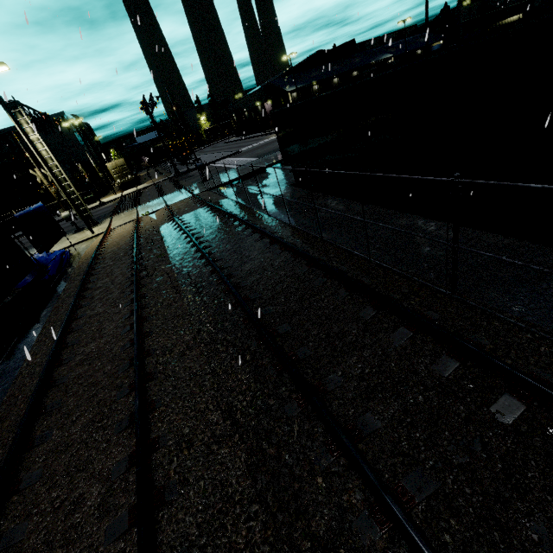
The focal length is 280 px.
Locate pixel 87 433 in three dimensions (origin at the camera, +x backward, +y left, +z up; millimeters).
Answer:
(-4617, 3153, -2619)

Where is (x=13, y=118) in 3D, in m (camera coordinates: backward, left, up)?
(-16.00, 15.23, 9.12)

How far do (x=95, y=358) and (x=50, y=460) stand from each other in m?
2.37

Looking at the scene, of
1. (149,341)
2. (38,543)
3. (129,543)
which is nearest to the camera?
(129,543)

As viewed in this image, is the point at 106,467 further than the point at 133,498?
Yes

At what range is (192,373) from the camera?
515cm

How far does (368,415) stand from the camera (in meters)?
3.51

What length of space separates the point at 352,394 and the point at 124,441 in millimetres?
3520

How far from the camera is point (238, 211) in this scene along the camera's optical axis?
1337 centimetres

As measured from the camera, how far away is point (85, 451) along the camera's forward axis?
432 cm

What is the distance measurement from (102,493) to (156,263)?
766 centimetres

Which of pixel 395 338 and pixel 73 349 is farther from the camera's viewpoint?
pixel 73 349

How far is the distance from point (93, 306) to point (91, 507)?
6716 mm

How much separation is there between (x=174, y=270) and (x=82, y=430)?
5759 millimetres

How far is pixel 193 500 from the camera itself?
3291 millimetres

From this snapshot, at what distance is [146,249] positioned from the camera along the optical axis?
12508 mm

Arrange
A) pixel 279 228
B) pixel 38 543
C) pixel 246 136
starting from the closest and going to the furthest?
pixel 38 543, pixel 279 228, pixel 246 136

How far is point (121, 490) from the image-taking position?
11.9 feet

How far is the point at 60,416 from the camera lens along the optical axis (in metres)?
5.15

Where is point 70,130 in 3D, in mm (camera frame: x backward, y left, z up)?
(-57969, 43205, 30524)

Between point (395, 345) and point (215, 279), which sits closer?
point (395, 345)

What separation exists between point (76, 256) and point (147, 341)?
13.5 meters

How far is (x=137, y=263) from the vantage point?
11023mm
